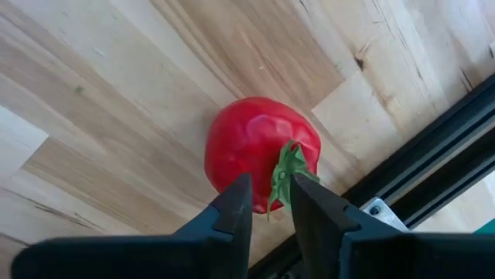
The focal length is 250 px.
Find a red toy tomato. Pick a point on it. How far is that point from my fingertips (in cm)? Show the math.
Where the fingertips would meet: at (276, 182), depth ≈ 10.9 cm
Red toy tomato: at (259, 155), depth ≈ 12.7 cm
Ahead = object depth - fingertip depth = 12.7 - 10.9 = 1.8 cm
Right of the fingertips ≈ -0.7 cm
Down from the fingertips ≈ -1.1 cm
Distance = √(ahead² + right² + down²) = √(1.8² + (-0.7)² + (-1.1)²) = 2.2 cm
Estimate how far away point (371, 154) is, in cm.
21.7
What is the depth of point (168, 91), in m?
0.159
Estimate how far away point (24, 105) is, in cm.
14.6
